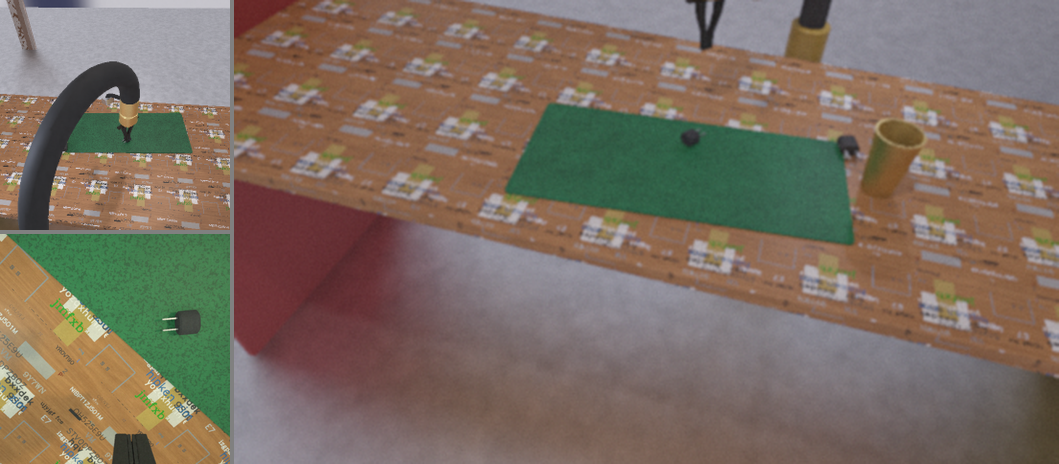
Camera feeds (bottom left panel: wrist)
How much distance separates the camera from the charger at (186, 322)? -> 22.1 cm
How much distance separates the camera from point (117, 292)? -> 24.0 cm
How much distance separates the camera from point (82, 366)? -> 26.0 cm
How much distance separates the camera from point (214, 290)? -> 23.8 cm
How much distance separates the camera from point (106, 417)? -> 27.3 cm
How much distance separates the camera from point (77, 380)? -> 26.4 cm
